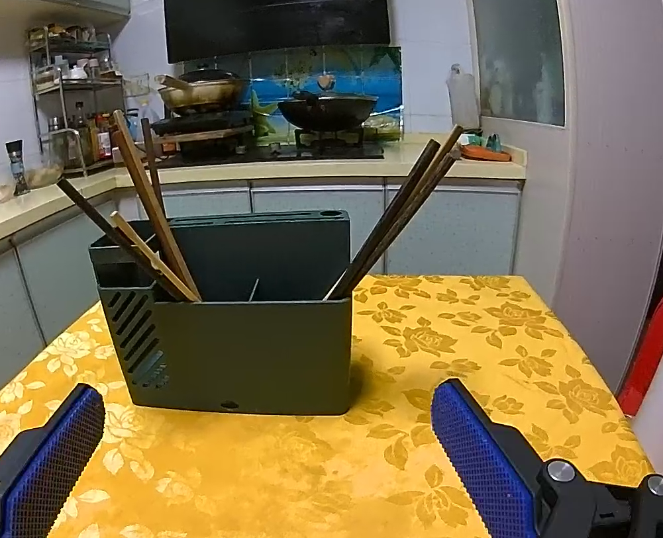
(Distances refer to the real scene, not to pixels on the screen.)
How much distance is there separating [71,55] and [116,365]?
4.576 feet

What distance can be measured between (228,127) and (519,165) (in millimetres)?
860

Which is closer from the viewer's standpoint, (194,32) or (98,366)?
(98,366)

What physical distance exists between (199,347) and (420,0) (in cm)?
156.1

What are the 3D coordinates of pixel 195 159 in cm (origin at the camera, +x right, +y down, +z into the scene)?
(-42.1, -34.8, 120.2)

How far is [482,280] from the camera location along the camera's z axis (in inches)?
23.66

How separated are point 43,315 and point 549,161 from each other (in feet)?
4.186

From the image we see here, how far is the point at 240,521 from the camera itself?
239mm

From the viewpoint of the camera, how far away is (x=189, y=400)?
343 millimetres

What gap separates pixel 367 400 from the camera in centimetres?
36.4

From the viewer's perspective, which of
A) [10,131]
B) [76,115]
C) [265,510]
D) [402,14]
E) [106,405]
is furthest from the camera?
[402,14]

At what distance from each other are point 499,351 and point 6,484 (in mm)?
454

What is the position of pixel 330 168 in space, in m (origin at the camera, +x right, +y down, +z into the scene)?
(0.002, -0.264, 1.054)

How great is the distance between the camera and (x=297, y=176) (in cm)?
107.0

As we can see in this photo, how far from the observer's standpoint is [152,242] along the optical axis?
12.04 inches

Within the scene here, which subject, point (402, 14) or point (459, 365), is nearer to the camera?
point (459, 365)

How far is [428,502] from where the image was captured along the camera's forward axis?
25.4 centimetres

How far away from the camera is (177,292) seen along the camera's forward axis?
30.2 centimetres

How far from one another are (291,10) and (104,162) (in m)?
0.888

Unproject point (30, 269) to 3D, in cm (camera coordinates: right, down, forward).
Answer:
(-70.2, -0.1, 76.9)

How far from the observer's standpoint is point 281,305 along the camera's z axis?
0.302 m

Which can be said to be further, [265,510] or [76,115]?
[76,115]

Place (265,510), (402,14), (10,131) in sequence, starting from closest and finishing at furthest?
(265,510)
(10,131)
(402,14)
